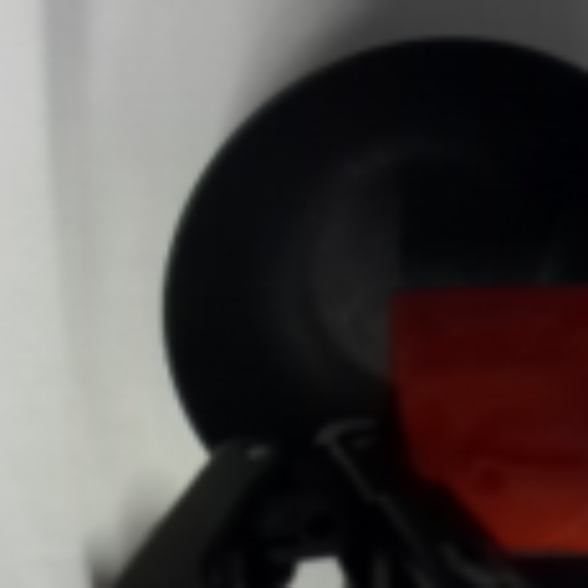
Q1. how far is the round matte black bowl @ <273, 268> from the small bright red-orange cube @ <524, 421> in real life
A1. 14 cm or so.

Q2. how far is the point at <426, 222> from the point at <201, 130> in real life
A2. 9 cm or so.

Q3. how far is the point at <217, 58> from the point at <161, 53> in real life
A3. 2 cm or so.

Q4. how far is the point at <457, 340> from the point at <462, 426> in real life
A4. 2 cm or so.

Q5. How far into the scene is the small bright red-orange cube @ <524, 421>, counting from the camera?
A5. I'd say 11 cm.

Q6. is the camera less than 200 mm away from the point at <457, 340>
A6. yes

